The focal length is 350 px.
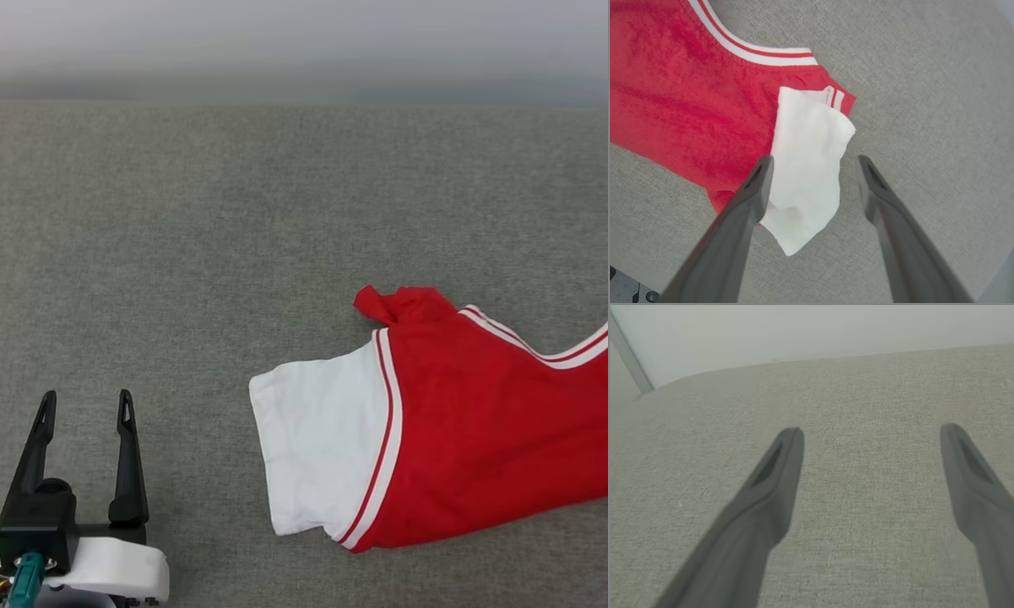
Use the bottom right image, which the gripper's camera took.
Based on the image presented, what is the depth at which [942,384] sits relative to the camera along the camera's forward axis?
0.32 metres

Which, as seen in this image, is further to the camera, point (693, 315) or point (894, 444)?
point (693, 315)

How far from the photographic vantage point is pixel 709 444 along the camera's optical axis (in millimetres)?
337

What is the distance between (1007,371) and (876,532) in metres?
0.23

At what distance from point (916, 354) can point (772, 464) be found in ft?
1.19

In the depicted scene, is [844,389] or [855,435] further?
[844,389]

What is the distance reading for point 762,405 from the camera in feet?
1.21

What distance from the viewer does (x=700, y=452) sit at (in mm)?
329

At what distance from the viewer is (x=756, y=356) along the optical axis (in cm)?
66.7

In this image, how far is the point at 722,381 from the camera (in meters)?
0.46

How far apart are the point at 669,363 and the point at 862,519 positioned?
636mm

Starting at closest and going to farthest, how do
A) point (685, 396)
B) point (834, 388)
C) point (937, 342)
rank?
point (834, 388) → point (685, 396) → point (937, 342)

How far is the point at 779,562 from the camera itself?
0.716 ft

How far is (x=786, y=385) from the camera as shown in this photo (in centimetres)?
40.1

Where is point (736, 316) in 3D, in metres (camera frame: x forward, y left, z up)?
(0.625, 0.134, 0.247)

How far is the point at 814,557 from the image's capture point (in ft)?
0.70

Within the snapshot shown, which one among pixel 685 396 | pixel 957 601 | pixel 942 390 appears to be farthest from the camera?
pixel 685 396

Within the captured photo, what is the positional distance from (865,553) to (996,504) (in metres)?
0.14

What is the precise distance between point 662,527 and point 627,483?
79 millimetres

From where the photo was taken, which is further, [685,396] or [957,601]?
[685,396]

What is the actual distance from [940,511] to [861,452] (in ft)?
0.27

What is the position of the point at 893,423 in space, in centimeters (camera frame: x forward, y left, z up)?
(28.6, -6.8, 2.7)

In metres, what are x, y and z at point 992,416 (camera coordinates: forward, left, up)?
(0.259, -0.146, 0.031)
